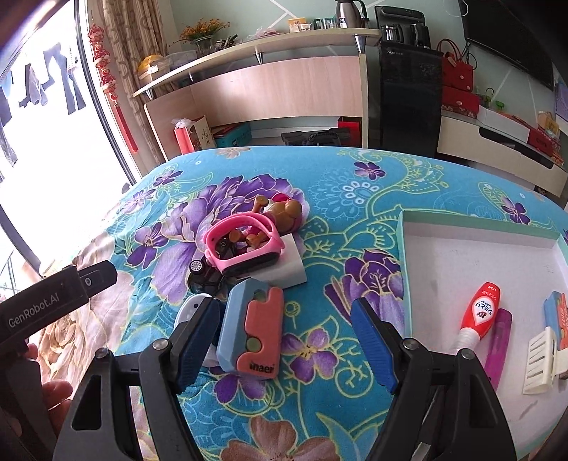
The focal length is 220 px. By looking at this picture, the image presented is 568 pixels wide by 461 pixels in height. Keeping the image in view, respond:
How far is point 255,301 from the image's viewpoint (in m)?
0.14

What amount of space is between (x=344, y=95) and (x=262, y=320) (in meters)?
1.34

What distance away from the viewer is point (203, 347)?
0.289 feet

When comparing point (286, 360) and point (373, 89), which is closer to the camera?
point (286, 360)

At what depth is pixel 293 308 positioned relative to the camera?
0.17 metres

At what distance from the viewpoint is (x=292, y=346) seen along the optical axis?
0.475 feet

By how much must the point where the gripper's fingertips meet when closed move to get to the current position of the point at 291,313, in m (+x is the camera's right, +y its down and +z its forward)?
(0.006, 0.018, 0.035)

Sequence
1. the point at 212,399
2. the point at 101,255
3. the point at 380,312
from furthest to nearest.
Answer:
1. the point at 101,255
2. the point at 380,312
3. the point at 212,399

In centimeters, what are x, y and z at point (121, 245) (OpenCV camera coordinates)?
(-22.9, 0.2, 24.8)

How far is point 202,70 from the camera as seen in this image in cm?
123.3

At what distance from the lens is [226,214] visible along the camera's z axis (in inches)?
10.33

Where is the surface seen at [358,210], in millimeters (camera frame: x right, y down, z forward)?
(82, -37, 225)

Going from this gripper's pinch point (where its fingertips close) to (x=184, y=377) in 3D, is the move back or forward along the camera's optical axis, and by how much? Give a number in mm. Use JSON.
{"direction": "back", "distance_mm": 65}

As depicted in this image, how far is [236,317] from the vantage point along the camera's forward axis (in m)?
0.13

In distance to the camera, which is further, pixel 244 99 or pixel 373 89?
pixel 244 99

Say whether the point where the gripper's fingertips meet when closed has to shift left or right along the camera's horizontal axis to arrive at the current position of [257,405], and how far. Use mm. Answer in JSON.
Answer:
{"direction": "left", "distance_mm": 18}

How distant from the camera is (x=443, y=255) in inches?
6.62

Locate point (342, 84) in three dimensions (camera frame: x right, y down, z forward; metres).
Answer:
(0.341, -0.925, 0.976)

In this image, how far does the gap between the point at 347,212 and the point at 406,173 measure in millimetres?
123

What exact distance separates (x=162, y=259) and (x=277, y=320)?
163 mm

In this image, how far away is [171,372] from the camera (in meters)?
0.06

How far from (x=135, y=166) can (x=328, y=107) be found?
51.41 inches

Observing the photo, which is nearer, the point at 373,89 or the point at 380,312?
the point at 380,312

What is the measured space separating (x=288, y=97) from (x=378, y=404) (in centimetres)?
145.9

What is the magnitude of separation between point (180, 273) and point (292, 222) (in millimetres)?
129

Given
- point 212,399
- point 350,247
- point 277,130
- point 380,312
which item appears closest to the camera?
point 212,399

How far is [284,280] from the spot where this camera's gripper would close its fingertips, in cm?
4.1
